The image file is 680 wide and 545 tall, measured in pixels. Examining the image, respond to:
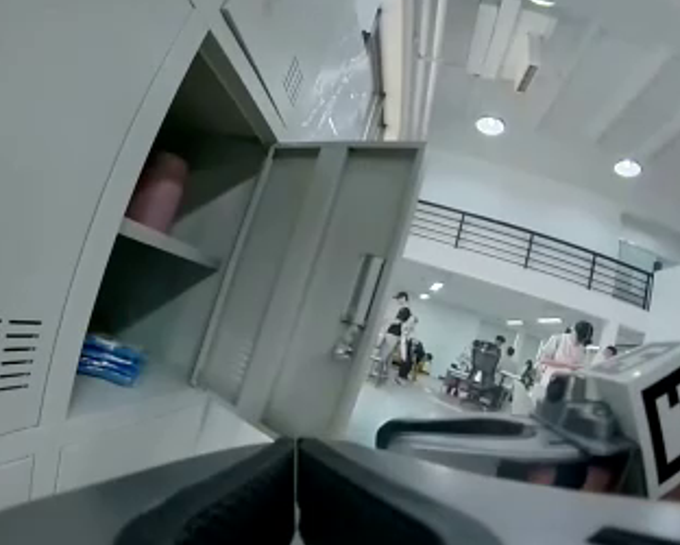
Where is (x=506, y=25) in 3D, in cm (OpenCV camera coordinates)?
(234.4, -329.6, 368.9)

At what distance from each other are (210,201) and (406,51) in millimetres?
4892

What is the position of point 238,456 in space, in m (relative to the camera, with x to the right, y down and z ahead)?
(-0.030, 0.056, 0.089)

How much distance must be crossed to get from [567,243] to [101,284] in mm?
6522

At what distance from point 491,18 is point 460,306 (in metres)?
4.369

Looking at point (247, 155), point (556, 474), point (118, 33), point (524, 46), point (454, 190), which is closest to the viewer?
point (556, 474)

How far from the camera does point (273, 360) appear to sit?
0.417 meters

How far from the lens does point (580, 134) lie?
4.582m

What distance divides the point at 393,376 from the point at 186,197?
16.033 ft

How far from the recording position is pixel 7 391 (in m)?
0.166

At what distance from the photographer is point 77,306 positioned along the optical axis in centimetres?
22.5

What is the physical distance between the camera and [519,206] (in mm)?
5623

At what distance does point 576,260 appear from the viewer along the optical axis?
528.0 centimetres

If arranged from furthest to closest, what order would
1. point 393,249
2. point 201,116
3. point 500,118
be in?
point 500,118
point 201,116
point 393,249

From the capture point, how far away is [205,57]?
317 millimetres

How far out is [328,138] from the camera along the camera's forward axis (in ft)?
2.824

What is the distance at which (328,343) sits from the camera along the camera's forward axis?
1.302 ft

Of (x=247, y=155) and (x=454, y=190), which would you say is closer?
(x=247, y=155)

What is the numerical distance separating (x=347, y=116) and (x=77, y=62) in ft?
2.993

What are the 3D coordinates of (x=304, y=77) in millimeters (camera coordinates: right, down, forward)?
(-56, -347, 533)

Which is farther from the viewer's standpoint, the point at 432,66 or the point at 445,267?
the point at 445,267

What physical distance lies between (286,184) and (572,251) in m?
6.375

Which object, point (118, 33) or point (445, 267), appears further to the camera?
point (445, 267)
